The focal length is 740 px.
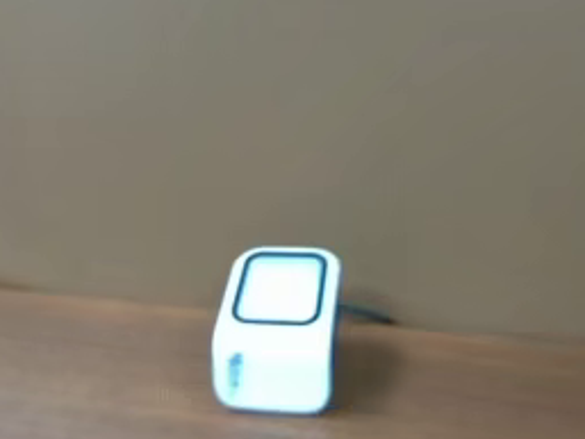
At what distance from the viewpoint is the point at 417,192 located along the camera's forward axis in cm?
64.4

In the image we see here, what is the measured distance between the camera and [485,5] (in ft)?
1.881

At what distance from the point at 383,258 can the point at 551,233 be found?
146mm

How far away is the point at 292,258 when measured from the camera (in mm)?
626

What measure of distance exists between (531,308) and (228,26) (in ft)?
1.181

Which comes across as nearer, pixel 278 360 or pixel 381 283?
pixel 278 360

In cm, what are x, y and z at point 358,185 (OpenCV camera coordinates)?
(5.8, -3.1, 65.6)

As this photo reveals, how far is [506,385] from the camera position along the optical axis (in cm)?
59.1

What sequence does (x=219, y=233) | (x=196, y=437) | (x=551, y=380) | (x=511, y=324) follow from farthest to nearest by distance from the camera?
(x=219, y=233) → (x=511, y=324) → (x=551, y=380) → (x=196, y=437)

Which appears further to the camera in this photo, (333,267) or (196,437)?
(333,267)

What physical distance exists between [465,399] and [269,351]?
15.5cm

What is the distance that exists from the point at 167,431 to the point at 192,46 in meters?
0.326

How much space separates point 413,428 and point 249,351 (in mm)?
130

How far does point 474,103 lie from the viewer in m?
0.603

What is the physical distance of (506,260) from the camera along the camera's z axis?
64.3cm

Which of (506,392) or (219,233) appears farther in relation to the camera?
(219,233)

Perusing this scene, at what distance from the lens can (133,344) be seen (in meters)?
0.678

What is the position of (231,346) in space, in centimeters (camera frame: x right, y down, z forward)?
(-4.6, 9.5, 56.3)

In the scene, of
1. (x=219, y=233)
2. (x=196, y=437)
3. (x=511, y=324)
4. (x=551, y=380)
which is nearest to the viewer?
(x=196, y=437)

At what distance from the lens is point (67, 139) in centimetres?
72.5

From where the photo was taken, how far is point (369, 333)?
67.9cm

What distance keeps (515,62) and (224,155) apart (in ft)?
0.883

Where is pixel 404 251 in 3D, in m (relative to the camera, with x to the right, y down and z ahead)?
(0.099, 0.027, 0.667)
